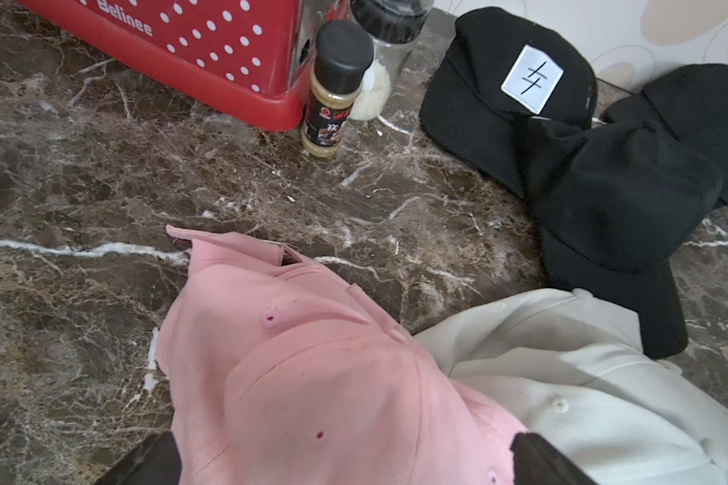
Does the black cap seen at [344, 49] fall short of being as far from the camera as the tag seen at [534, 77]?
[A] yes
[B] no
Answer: [A]
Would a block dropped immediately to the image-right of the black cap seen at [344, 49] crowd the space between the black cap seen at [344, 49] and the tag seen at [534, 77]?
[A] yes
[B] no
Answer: [A]
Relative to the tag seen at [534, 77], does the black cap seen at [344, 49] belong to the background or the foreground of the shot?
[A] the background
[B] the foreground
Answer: [B]
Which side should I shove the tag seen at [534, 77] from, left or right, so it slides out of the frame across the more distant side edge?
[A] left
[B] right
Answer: [B]
